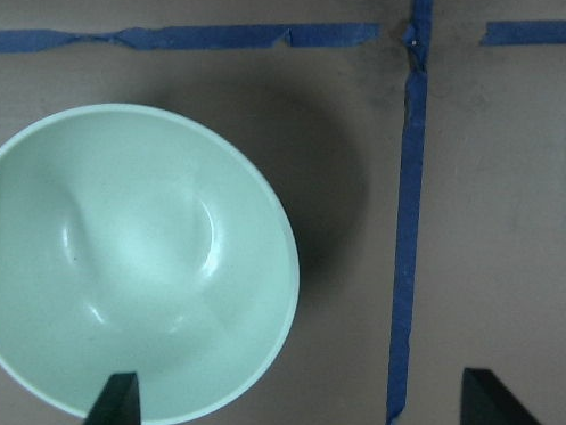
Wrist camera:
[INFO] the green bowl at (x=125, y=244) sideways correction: Left by 8 cm.
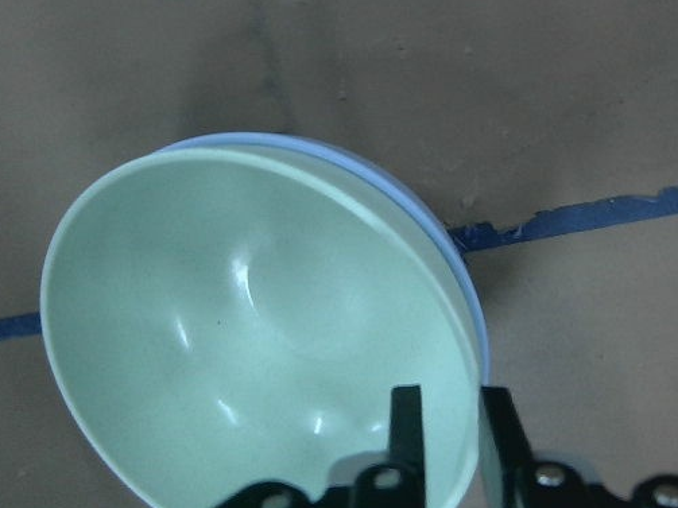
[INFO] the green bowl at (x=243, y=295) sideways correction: Left by 7 cm.
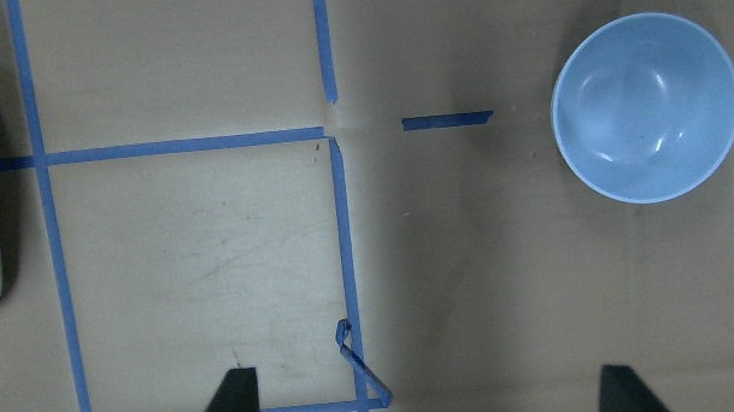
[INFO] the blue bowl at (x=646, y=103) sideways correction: Right by 19 cm.
